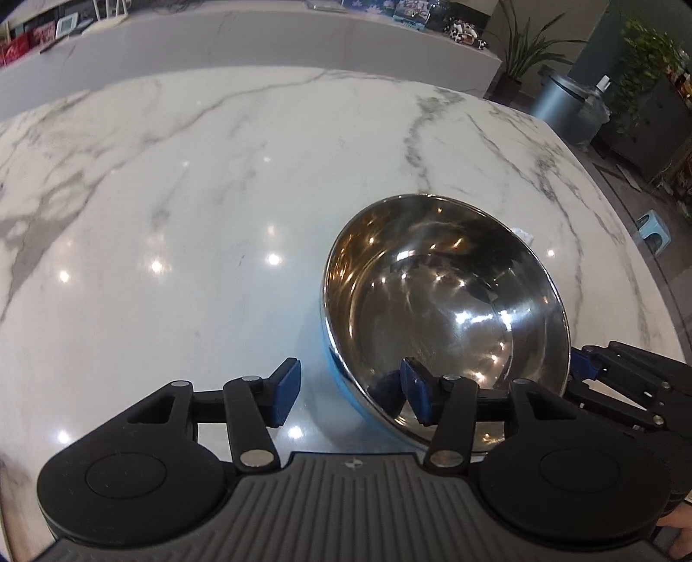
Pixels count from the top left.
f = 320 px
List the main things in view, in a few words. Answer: shiny metal bowl, marble tabletop, black grippers, plants
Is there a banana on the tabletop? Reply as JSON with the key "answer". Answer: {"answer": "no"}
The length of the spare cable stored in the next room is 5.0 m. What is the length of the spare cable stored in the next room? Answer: The spare cable is 5.0 m long.
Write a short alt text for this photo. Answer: Black grippers hold a tilted, shiny metal bowl over a white marble tabletop.
Looking at this photo, what's the depth of the bowl at (446, 303) (millimetres)? Digits only. Answer: 176
Where along the depth axis is the surface at (484, 275), counting from the camera (millimetres)? Digits only. Answer: 179
